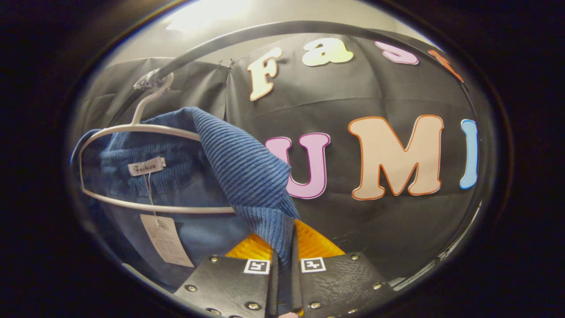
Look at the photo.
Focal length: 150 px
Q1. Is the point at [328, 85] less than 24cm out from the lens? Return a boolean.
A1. False

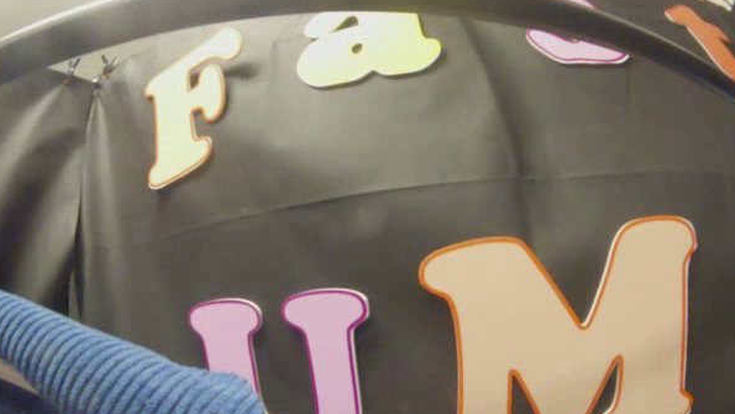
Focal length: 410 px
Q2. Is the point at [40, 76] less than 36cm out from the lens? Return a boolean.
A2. False

